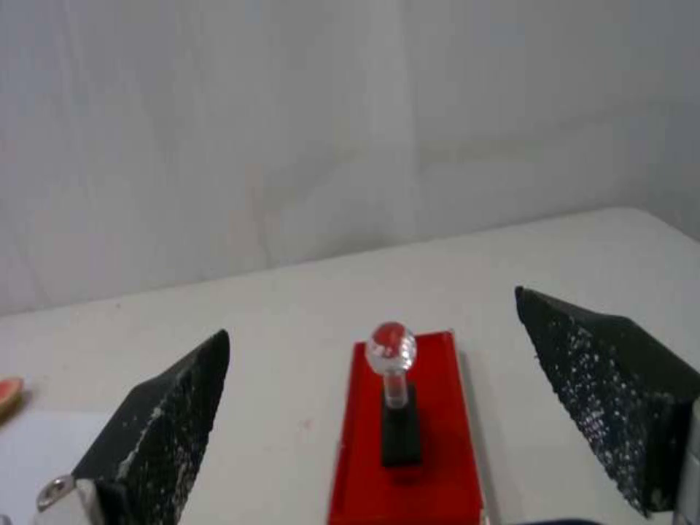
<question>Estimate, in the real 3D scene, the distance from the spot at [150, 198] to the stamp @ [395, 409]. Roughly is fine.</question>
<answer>Around 45 cm.</answer>
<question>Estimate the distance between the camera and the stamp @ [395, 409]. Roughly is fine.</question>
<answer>Around 23 cm.</answer>
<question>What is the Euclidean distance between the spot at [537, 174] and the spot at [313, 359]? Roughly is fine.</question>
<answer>Around 33 cm.</answer>
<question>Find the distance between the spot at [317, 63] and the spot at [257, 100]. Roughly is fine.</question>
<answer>Around 9 cm.</answer>
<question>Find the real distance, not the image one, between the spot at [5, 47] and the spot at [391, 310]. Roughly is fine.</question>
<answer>Around 57 cm.</answer>
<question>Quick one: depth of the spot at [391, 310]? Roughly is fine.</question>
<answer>Around 38 cm.</answer>
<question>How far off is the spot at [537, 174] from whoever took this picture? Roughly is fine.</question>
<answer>Around 44 cm.</answer>
